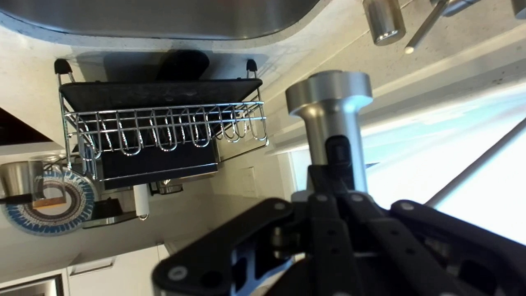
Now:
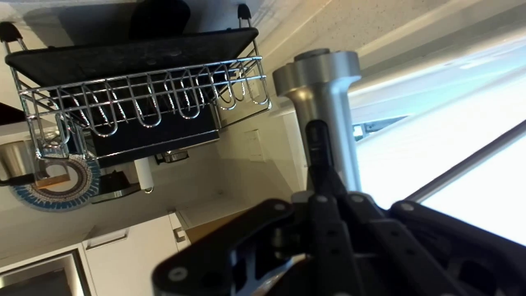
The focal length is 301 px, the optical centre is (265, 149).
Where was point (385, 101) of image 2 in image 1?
[366, 148]
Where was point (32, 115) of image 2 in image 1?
[70, 133]
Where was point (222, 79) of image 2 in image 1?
[228, 117]
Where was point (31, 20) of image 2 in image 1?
[81, 59]
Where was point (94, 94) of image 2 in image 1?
[119, 122]
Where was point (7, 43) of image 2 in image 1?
[60, 75]
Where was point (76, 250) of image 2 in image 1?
[59, 275]
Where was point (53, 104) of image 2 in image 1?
[85, 126]
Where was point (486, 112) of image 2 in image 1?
[445, 161]
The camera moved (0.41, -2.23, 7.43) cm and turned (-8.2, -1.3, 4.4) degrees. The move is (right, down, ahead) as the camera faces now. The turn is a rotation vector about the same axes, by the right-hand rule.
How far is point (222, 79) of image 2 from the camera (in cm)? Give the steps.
Same point in image 1: (228, 117)
Lens distortion: small
Without the rotation = (228, 117) rotated by (8.2, 1.3, -4.4) degrees = (230, 75)
Shift in x = 230 - 222 = 8 px, too small to triangulate
Depth by eye: about 52.2 cm
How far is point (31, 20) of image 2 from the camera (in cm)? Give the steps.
Same point in image 1: (81, 59)
Lens distortion: small
Without the rotation = (81, 59) rotated by (8.2, 1.3, -4.4) degrees = (73, 26)
Shift in x = 73 - 31 = 42 px
Pixels from centre = 73 - 265 = -192 px
Depth = (focal length * move right - pixels from centre * move ahead) / shift = (301 * 0.41 - (-192) * 7.43) / 42 = (123.41 - (-1426.56)) / 42 = 1549.97 / 42 = 36.9 cm
